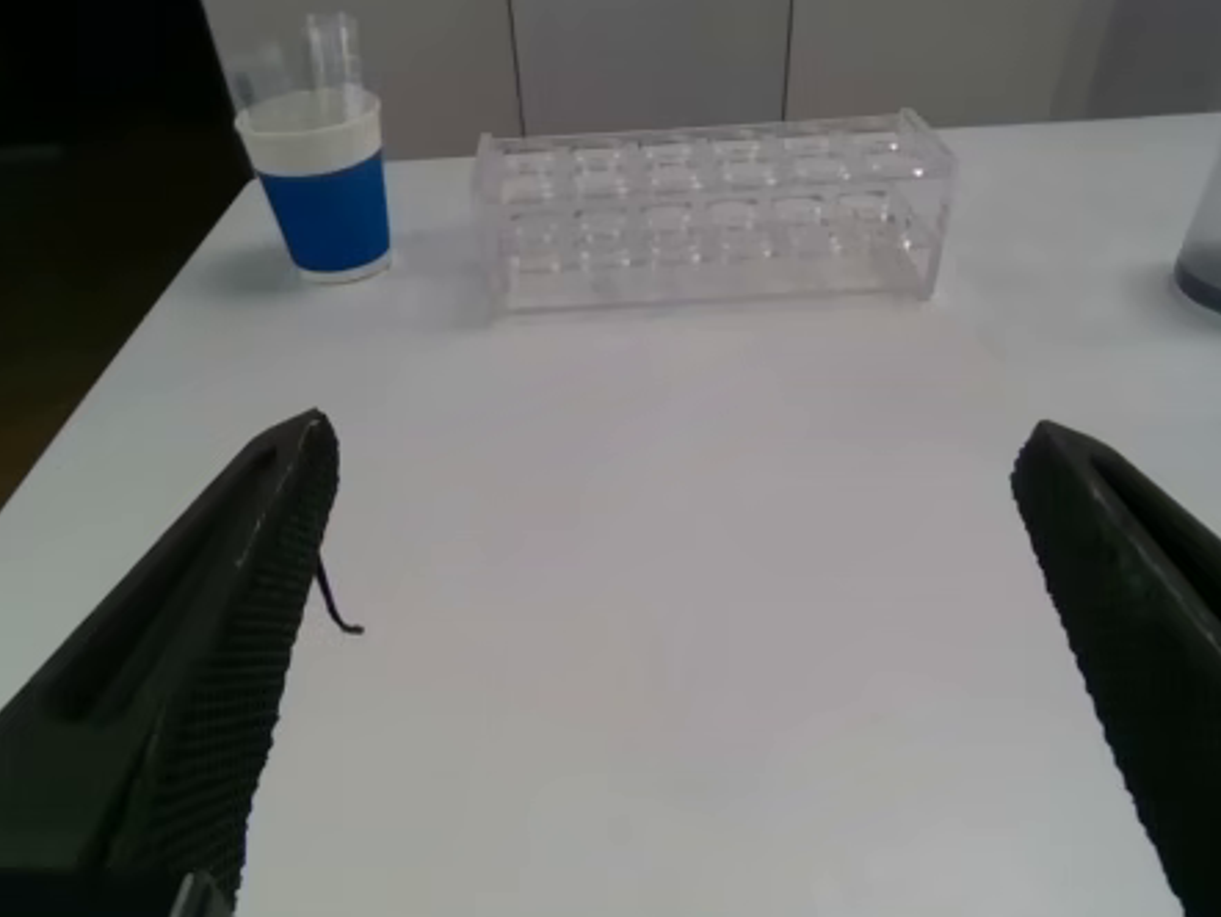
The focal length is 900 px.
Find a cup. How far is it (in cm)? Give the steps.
Position in the image: (310, 109)
Edges: (290, 56), (356, 278)
Apparent span = √((356 - 290)² + (278 - 56)²) = 232 px
Physical span ≈ 12.2 cm
Depth = focal length × physical span / apparent span = 900 × 12.2 / 232 = 47.3 cm
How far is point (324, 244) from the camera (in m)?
0.505
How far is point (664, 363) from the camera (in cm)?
43.9
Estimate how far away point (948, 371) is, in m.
0.419
